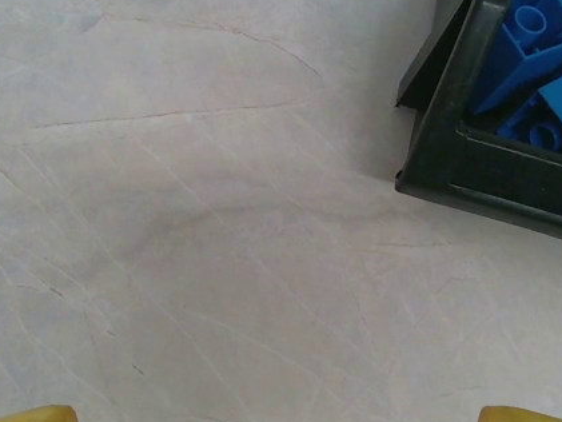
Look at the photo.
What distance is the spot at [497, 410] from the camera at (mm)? Approximately 85mm.
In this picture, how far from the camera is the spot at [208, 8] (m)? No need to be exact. Around 0.24m.
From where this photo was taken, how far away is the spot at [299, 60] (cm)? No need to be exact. 23cm.
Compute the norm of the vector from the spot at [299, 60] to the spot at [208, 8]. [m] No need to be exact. Close to 0.05m.
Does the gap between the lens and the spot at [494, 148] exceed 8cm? Yep.
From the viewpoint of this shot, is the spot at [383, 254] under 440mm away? Yep.
